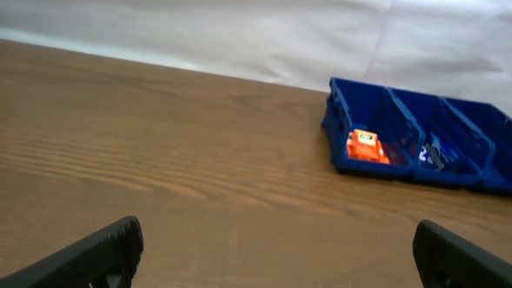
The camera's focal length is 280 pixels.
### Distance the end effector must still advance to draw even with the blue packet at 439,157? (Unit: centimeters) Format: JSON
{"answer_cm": 28.8}

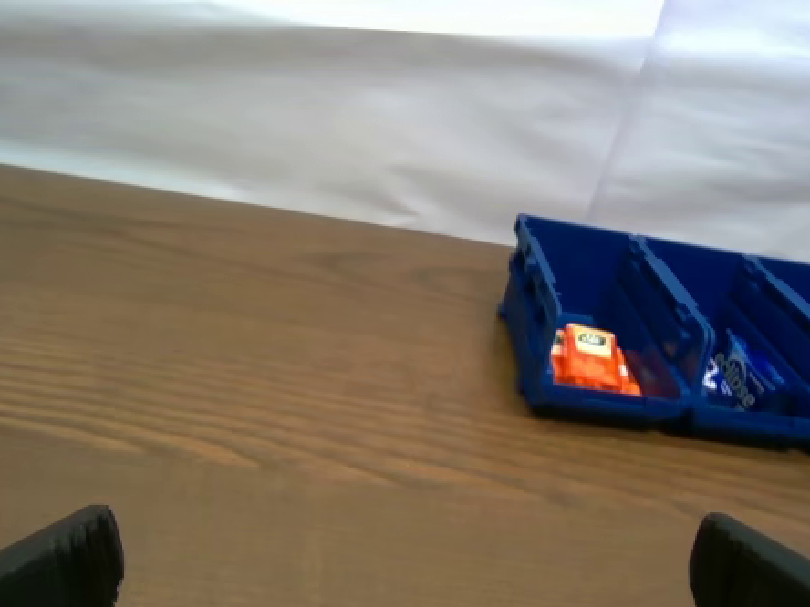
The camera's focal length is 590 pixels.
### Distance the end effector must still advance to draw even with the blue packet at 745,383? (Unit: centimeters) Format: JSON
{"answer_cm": 28.8}

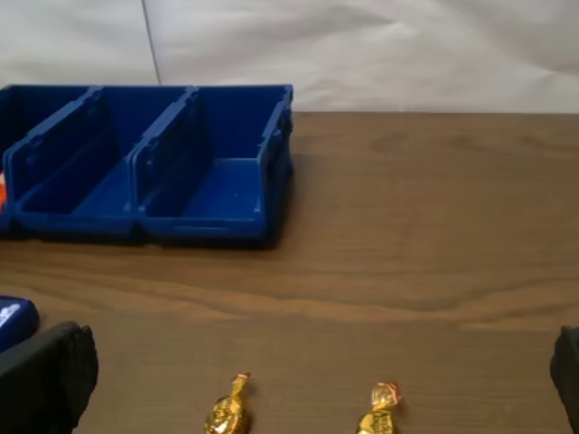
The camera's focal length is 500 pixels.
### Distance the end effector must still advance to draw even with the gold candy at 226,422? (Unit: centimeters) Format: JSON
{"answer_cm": 9.0}

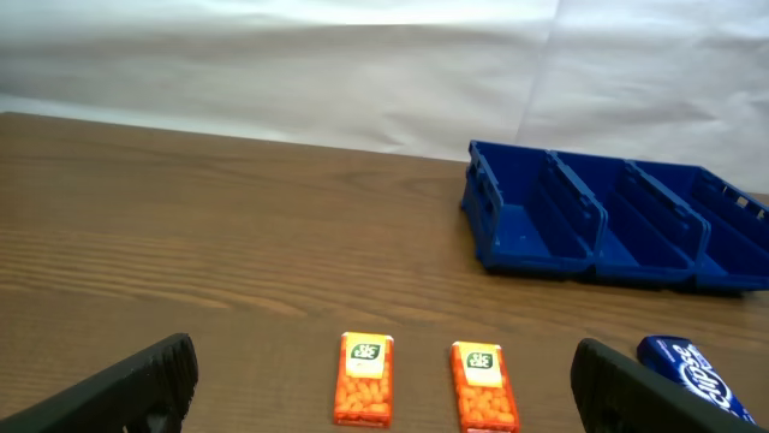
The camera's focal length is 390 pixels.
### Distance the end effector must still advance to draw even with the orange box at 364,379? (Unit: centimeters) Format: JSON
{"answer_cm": 11.4}

